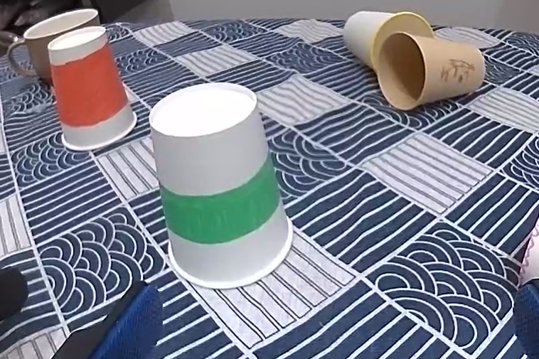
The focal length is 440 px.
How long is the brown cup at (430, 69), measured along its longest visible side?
102 mm

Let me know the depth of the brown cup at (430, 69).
353 mm

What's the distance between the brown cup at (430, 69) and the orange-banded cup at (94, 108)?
282 mm

